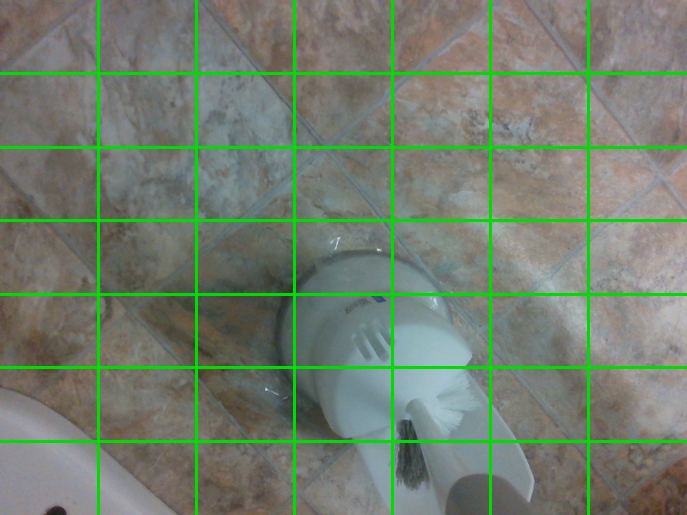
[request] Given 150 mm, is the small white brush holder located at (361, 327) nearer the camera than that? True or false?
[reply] false
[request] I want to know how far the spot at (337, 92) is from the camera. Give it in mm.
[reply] approximately 511 mm
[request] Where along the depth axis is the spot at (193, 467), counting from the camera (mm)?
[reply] approximately 528 mm
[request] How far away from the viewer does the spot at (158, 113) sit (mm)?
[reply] approximately 499 mm
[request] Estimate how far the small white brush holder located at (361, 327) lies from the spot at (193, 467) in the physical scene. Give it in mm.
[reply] approximately 237 mm
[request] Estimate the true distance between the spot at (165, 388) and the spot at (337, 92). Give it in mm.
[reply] approximately 271 mm
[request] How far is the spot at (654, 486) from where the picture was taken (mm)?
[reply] approximately 573 mm
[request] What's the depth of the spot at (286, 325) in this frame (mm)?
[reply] approximately 509 mm
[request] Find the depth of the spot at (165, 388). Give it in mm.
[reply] approximately 520 mm
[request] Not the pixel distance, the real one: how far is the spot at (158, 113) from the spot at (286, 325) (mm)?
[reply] approximately 190 mm
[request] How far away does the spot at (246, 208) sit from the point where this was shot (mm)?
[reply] approximately 513 mm
